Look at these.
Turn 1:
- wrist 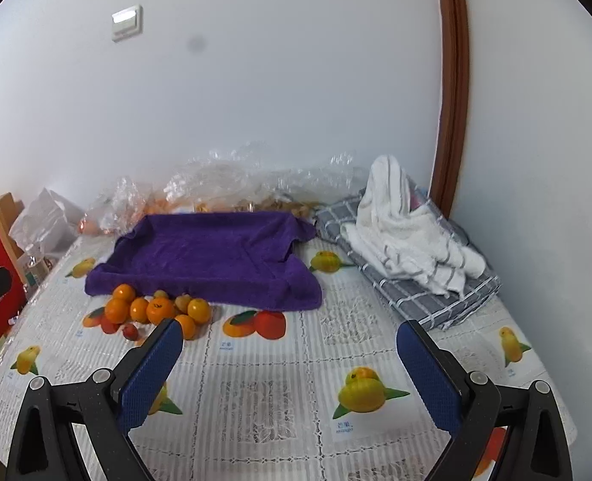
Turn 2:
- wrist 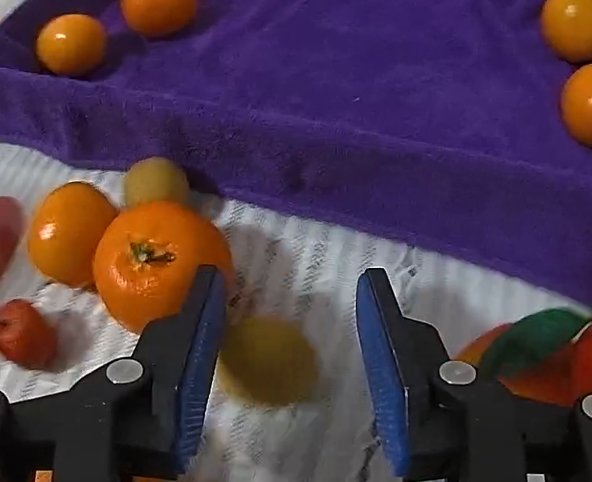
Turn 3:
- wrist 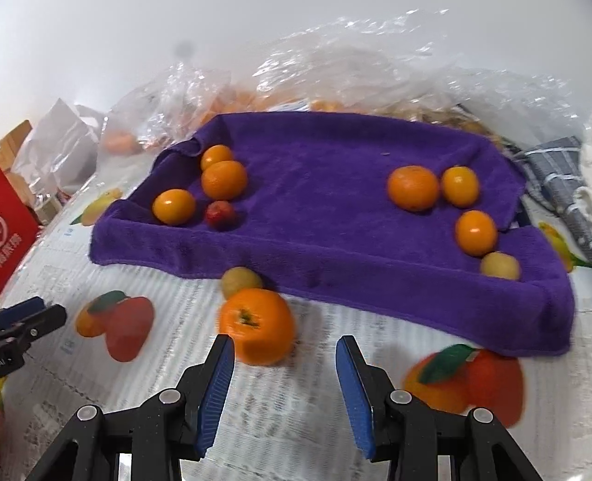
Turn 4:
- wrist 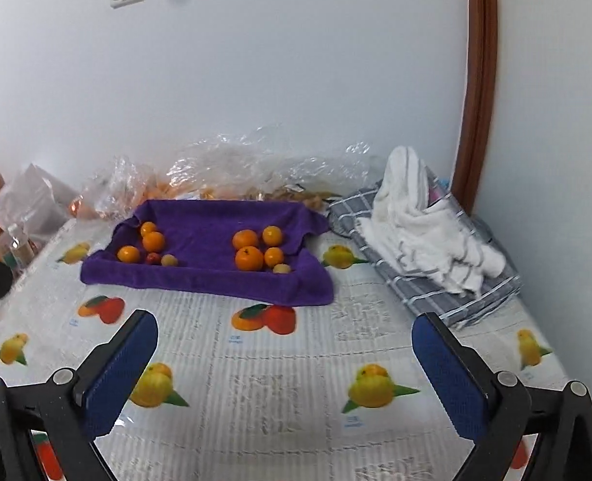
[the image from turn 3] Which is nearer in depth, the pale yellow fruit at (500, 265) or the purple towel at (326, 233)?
The pale yellow fruit.
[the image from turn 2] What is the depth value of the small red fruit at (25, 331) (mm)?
133 mm.
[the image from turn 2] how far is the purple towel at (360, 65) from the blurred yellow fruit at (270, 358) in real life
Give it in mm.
133 mm.
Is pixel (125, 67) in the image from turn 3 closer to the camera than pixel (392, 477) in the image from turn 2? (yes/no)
No.
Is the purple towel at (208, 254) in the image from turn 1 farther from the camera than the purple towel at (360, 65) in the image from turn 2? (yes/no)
Yes.
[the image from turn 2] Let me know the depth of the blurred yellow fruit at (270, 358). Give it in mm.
127 mm.
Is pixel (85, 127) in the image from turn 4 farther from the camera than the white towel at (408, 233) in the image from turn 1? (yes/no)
Yes.
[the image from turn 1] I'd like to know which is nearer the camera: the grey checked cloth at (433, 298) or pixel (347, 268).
The grey checked cloth at (433, 298).
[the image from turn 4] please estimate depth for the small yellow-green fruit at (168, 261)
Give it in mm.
434 mm.
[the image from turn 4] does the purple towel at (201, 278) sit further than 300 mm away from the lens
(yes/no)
Yes.
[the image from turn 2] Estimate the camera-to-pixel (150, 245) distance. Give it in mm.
126 mm.
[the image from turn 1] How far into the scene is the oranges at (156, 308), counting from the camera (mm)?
304 mm.
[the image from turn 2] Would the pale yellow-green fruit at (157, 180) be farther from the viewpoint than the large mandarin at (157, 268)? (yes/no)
Yes.
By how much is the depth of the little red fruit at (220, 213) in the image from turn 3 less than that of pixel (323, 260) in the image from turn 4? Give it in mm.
269 mm.
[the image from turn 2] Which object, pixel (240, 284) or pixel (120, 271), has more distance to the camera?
Pixel (240, 284).
